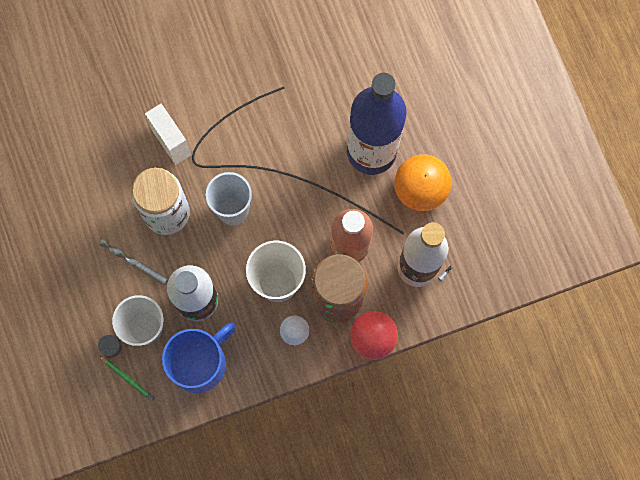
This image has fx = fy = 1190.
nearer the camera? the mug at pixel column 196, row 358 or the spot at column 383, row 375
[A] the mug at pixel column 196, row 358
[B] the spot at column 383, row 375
[A]
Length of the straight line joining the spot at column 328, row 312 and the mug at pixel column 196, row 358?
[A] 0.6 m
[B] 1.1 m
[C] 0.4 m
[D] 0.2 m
[D]
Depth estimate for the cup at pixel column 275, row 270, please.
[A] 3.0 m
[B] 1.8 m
[B]
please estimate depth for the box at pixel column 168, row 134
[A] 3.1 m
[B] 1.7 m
[B]
